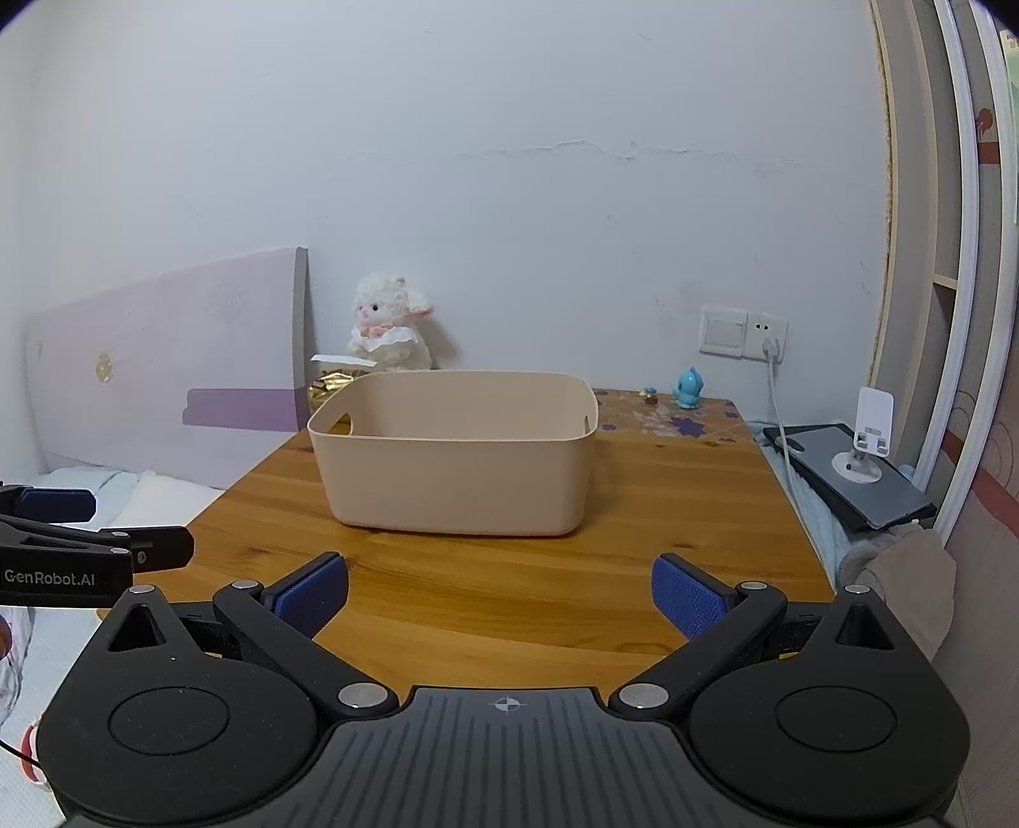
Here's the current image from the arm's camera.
Prompt: Dragging the mouse pointer from the dark tablet to the white plush lamb in this image, which way would it move, right or left?
Response: left

Prompt: The dark tablet lands on which side, left or right, if the image is flipped side-to-side?
Response: left

Prompt: If y coordinates were measured upward from the bottom edge of the photo, which of the white plush lamb or the dark tablet would have the larger y?
Response: the white plush lamb

